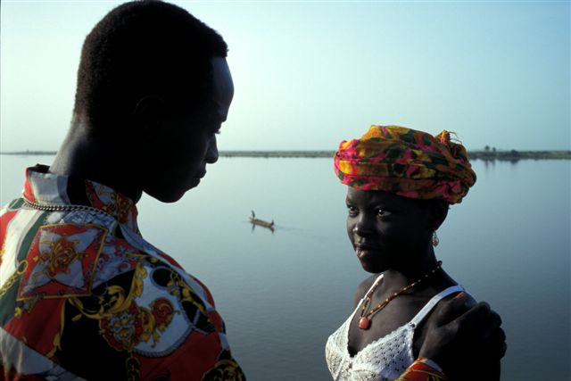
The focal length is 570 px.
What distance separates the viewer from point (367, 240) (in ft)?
7.89

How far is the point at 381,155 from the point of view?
95.3 inches

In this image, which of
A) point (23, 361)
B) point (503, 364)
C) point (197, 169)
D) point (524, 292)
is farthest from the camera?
point (524, 292)

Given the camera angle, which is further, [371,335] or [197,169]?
[371,335]

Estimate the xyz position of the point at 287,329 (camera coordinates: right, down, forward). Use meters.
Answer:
(0.06, 3.56, 14.68)

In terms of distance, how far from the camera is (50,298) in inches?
44.8

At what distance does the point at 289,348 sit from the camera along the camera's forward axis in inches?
539

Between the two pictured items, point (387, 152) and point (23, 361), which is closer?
point (23, 361)

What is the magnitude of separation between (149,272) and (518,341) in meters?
15.4

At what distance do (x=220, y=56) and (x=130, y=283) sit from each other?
59cm

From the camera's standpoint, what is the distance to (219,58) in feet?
4.58

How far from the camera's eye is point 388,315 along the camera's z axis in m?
2.46

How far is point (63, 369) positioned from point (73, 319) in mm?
97

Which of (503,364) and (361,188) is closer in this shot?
(361,188)

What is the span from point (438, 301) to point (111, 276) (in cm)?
150

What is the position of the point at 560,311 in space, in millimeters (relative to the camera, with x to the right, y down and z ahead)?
(7844, 3458, 16344)

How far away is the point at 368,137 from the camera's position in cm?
246

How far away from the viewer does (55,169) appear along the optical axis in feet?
4.31

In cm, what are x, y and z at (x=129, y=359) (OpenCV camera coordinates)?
(-30, 33, 112)

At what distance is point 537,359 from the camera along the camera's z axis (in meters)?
14.2

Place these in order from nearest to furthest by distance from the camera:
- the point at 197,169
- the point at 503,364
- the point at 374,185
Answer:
the point at 197,169 < the point at 374,185 < the point at 503,364

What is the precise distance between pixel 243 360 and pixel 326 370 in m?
1.96

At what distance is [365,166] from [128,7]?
4.34 feet
